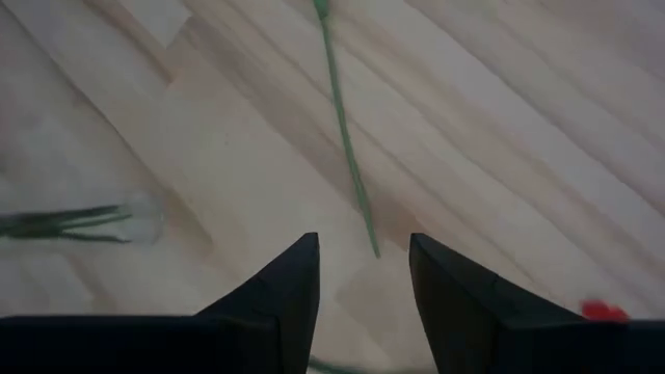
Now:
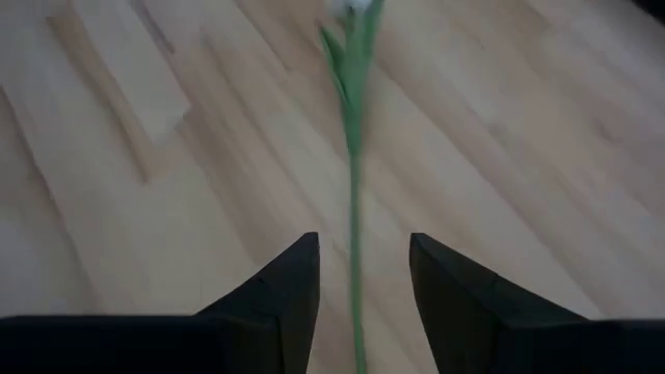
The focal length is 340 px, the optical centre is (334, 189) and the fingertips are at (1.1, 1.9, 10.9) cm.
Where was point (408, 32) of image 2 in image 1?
out of view
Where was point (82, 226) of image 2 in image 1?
[130, 129]
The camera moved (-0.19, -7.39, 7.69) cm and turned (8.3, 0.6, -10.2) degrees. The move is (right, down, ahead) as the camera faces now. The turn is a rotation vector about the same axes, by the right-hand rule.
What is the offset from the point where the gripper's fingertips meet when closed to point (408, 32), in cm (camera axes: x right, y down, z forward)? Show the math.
Same point in image 1: out of view, so can't triangulate
Estimated depth ~ 22.0 cm
Right of the camera = (x - centre x) * depth / focal length = (408 - 334) * 22.0 / 340 = 4.8 cm
Down from the camera = (y - centre y) * depth / focal length = (32 - 189) * 22.0 / 340 = -10.2 cm
From the fingertips = (right, down, depth) - fingertips = (4.8, -10.2, 22.0) - (1.1, 1.9, 10.9) = (3.7, -12.1, 11.1) cm
Between the fingers? no
